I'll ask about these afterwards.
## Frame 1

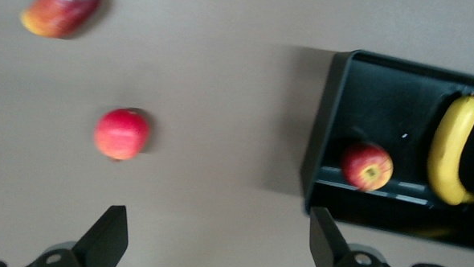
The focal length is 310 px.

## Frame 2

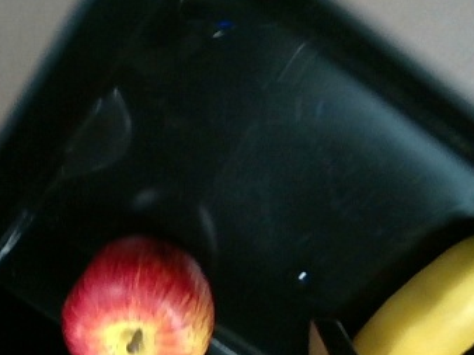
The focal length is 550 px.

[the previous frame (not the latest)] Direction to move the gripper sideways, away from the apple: left.
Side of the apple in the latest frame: left.
